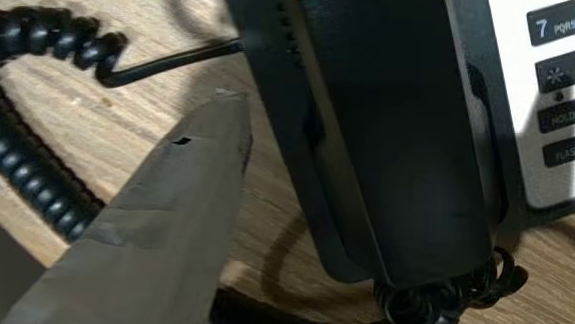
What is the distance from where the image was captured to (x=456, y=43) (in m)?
0.17

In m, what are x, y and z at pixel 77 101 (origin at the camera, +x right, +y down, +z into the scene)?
(-0.072, -0.022, 0.243)

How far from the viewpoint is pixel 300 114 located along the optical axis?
20.8cm

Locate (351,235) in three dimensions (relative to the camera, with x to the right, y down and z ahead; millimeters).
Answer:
(21, 23, 202)

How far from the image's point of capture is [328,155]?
0.632 feet

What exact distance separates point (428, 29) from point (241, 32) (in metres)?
0.06

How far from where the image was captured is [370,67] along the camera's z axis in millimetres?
165

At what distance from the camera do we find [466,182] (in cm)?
17.8

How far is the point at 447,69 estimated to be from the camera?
0.17 meters

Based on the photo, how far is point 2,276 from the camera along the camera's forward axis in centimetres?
44.8

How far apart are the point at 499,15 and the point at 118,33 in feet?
0.42

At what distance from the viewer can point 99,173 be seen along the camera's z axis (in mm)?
248

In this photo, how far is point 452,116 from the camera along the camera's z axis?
0.17 metres

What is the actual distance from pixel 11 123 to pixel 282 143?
0.09m

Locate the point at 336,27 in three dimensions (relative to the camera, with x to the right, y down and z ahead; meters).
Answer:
(0.013, -0.034, 0.161)

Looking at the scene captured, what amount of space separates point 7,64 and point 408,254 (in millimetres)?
152

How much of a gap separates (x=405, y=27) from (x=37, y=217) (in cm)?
14.9
